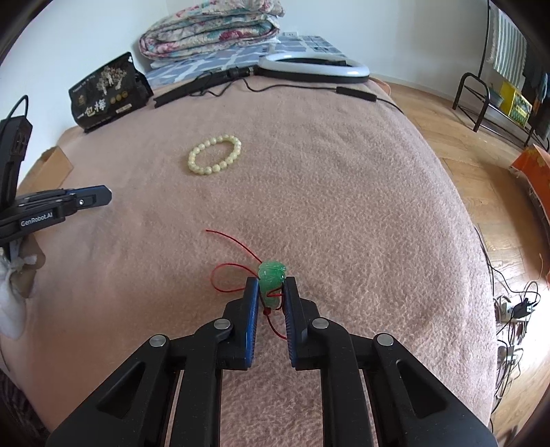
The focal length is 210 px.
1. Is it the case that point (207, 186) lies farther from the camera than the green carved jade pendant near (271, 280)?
yes
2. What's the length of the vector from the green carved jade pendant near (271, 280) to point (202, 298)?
roughly 52 millimetres
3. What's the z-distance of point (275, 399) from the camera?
93 millimetres, roughly.
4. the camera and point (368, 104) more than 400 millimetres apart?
no
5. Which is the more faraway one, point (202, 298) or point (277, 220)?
point (277, 220)
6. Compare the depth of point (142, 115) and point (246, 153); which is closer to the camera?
That's point (246, 153).
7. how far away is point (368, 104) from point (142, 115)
My estimate is 424 millimetres.
